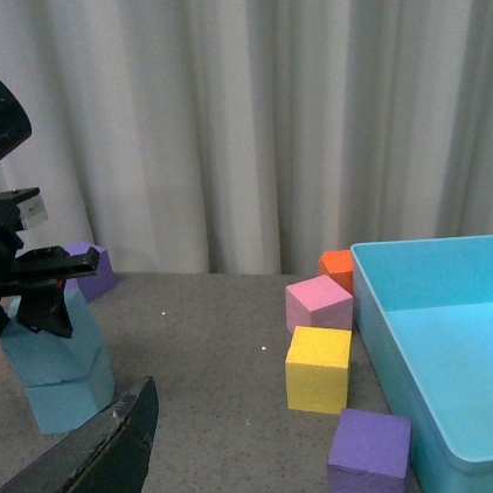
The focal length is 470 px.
<question>How far ahead of the fingertips is the block near <368, 455>, measured along the gripper's pointing direction, in cm? Digits only.</question>
<answer>16.5</answer>
<question>In this picture, the block near <368, 455> is left of the gripper or right?</question>
<answer>right</answer>
<question>Camera frame question: should the TCP go up or down to point at the block near <368, 455>?</question>
<answer>down</answer>
